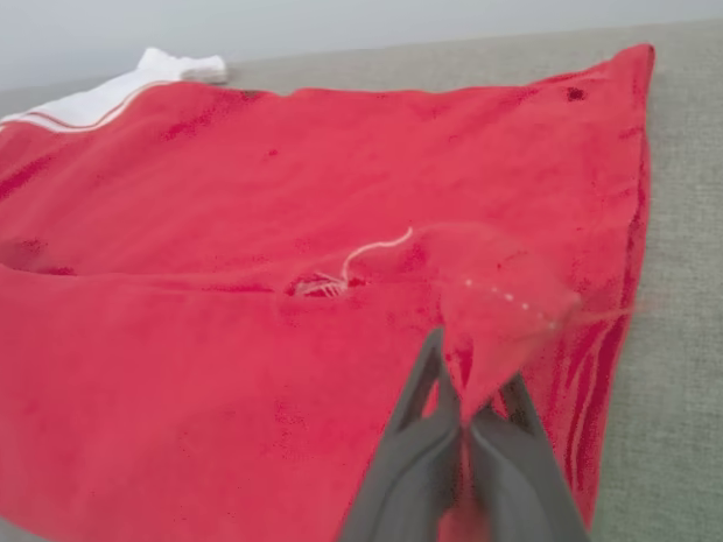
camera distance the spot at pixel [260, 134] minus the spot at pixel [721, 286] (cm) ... 13.6
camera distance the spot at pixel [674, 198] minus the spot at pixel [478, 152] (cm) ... -3.9
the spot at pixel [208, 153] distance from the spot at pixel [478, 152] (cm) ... 15.4
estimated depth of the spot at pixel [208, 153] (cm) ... 32.4
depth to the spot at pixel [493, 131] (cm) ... 25.0
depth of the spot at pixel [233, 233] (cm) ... 27.1
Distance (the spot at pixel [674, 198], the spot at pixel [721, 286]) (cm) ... 4.3
